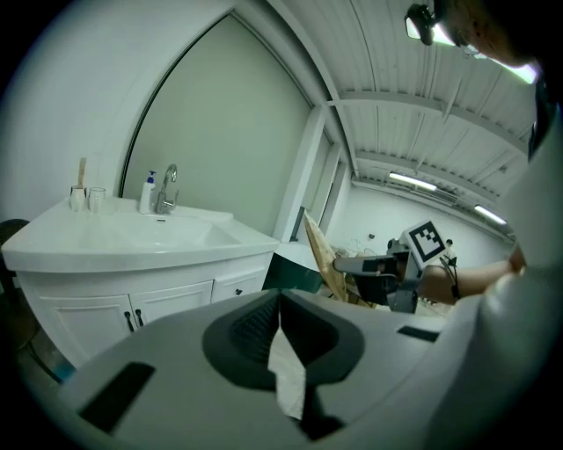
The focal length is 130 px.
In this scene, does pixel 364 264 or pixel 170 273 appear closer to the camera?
pixel 364 264

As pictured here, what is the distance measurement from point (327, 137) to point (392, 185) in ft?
8.87

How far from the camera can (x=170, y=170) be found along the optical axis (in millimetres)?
494

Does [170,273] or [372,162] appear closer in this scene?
[170,273]

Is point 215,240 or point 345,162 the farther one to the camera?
point 345,162

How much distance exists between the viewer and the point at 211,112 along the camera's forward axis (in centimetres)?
70.0

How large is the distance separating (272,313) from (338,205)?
137.73 inches

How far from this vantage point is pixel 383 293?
0.588ft

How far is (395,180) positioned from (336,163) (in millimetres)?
2361

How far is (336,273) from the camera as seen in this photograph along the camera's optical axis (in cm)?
23.0

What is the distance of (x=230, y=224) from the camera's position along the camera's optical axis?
0.85m

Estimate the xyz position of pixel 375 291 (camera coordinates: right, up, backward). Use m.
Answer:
(0.166, -0.118, -0.191)

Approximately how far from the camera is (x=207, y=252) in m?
0.38

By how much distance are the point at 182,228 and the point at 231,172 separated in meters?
0.62

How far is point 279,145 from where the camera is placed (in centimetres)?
132.7

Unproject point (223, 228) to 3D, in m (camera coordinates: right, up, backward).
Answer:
(-0.335, -0.020, -0.739)

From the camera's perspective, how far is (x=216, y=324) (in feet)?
0.17

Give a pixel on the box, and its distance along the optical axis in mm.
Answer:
(321, 256), 234 mm
